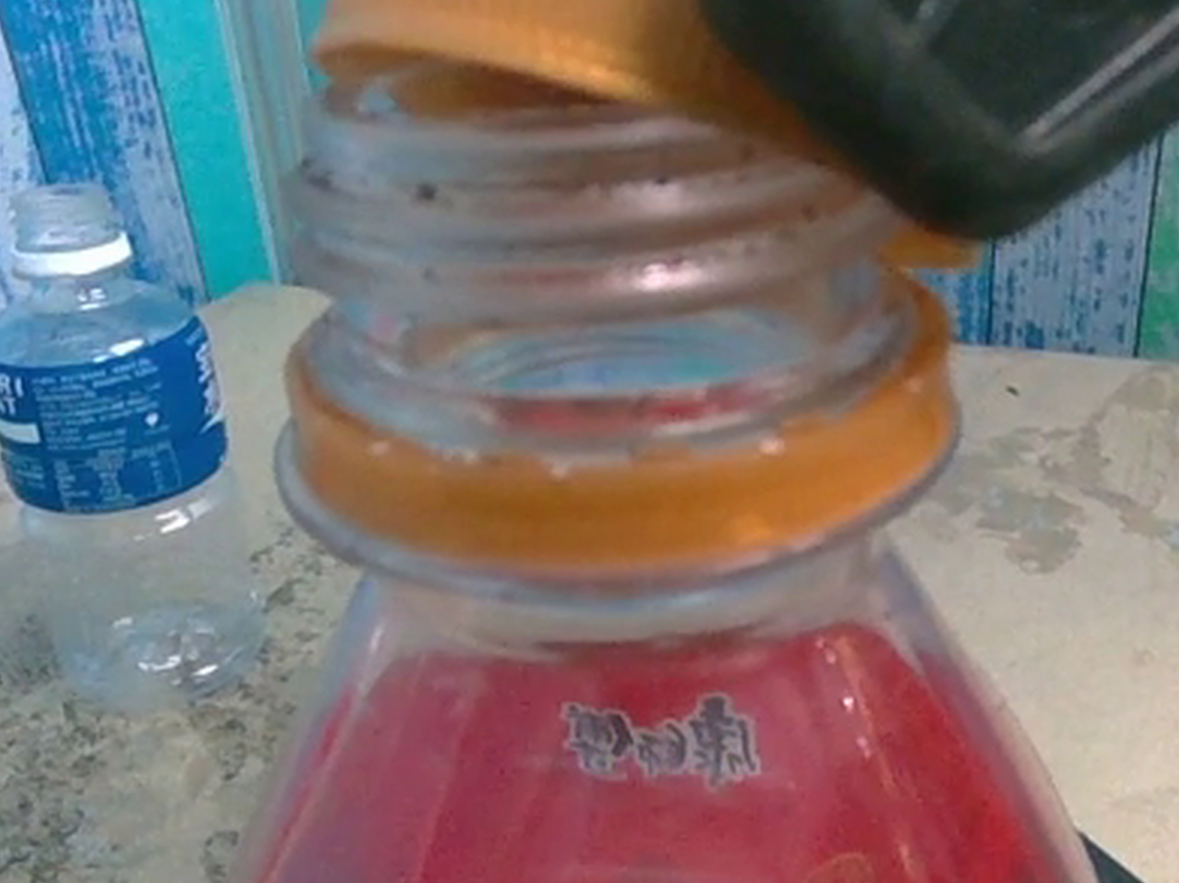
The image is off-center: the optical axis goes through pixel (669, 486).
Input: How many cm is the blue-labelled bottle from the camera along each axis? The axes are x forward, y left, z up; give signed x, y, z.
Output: (32.6, 15.9, 3.4)
